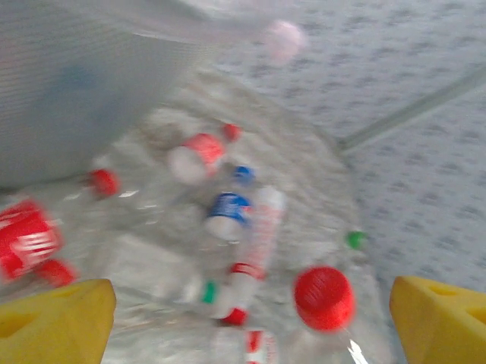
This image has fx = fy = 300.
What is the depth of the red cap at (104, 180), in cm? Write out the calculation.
True size: about 2.9 cm
Edge pixels: (104, 169), (104, 196)
Size in the image = 196 - 169 = 27 px
Distance = focal length * true size / size in the image = 300 * 2.9 / 27 = 32.2 cm
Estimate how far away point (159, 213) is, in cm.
38.8
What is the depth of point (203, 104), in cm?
52.9
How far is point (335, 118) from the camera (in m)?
0.85
